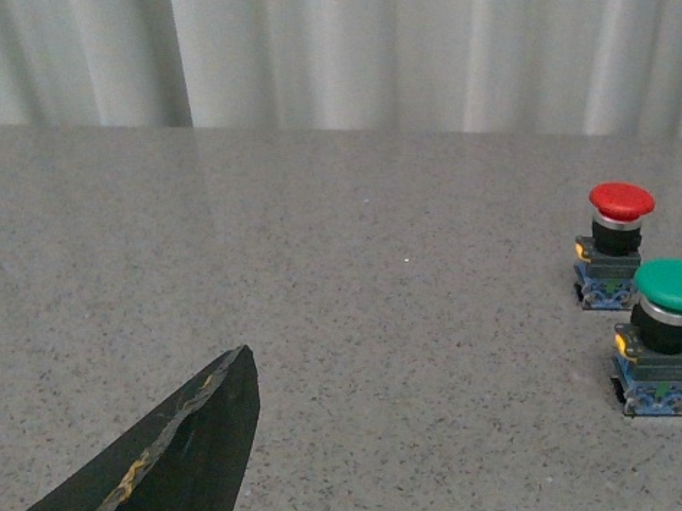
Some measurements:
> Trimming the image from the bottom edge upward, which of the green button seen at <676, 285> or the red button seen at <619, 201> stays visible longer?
the red button
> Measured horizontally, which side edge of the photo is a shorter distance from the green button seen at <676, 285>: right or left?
right
